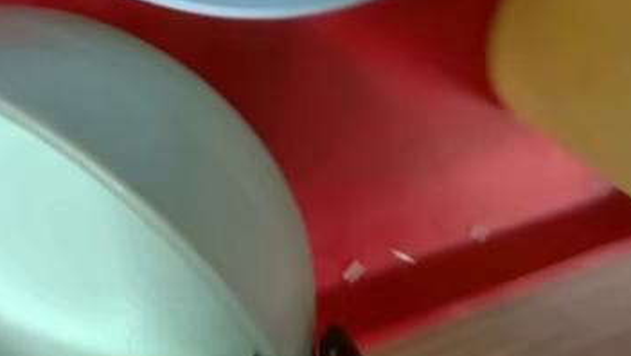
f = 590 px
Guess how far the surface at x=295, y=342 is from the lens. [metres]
0.080
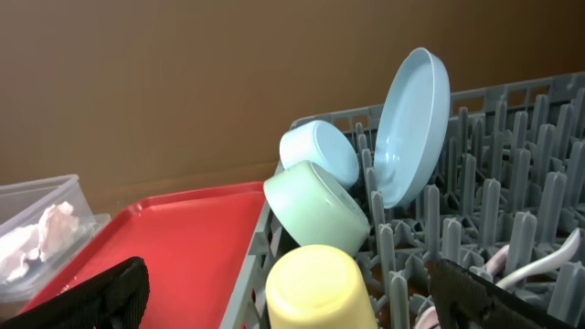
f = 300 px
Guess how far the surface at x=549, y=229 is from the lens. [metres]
0.284
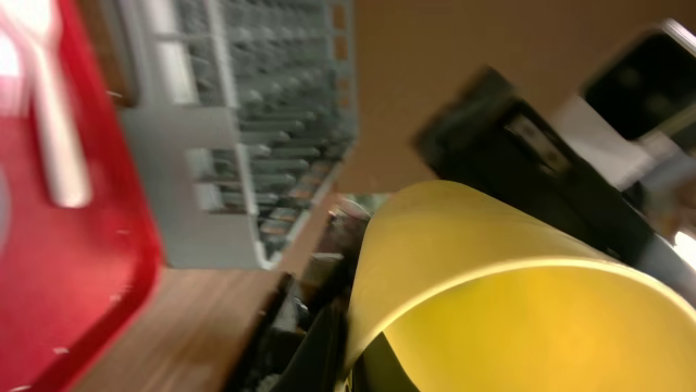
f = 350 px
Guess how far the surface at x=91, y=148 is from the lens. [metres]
0.259
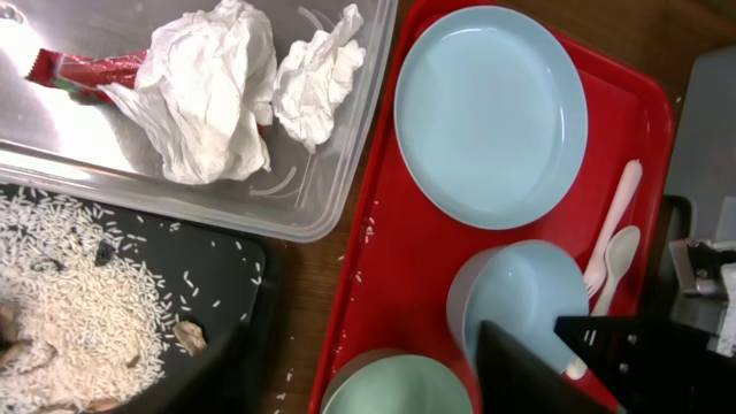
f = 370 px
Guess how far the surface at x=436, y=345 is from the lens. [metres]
0.318
